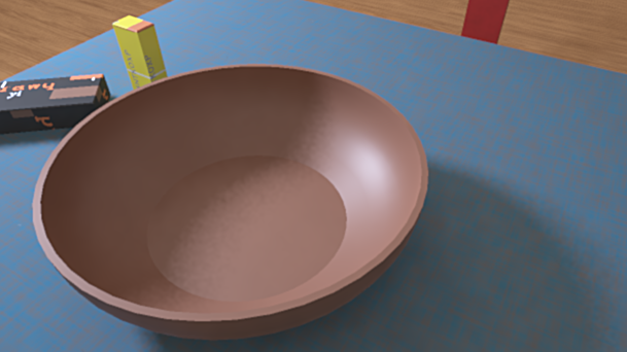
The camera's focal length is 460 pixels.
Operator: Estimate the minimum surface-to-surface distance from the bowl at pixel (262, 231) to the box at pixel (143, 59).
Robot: 5.3 cm
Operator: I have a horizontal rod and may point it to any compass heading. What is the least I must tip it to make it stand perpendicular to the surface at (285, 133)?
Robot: 54°
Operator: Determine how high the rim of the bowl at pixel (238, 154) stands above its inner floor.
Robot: 4.9 cm
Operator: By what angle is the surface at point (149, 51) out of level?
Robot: 90°
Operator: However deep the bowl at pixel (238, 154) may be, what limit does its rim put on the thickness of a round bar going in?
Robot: 19.3 cm
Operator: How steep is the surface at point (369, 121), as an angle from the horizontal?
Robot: 70°
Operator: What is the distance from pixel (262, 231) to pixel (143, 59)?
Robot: 17.3 cm
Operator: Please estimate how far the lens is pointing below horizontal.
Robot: 41°
